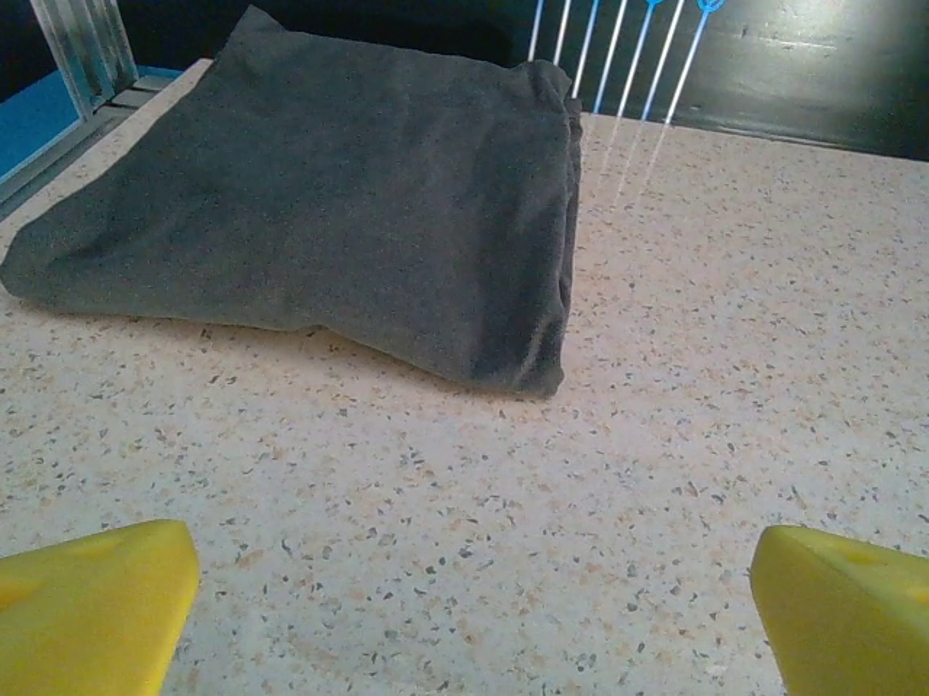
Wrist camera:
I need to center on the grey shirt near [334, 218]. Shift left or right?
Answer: left
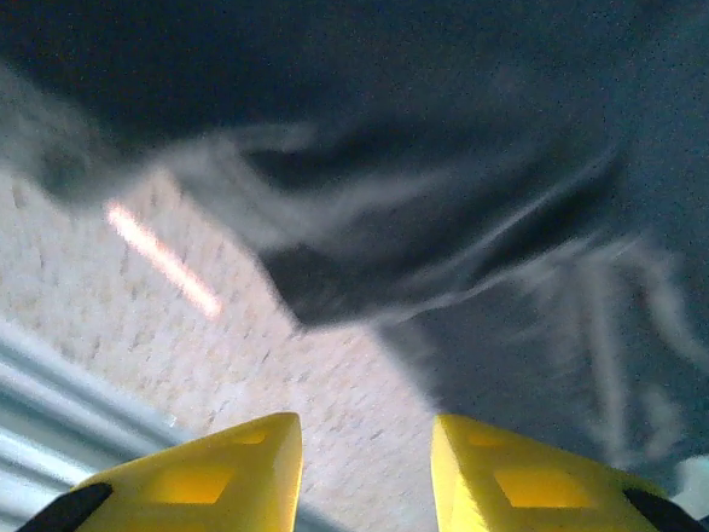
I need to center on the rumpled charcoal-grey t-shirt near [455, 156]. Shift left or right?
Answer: right
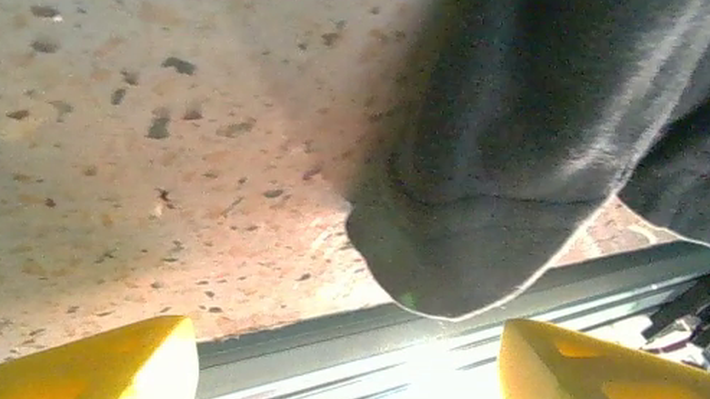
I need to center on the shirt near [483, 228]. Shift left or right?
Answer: right
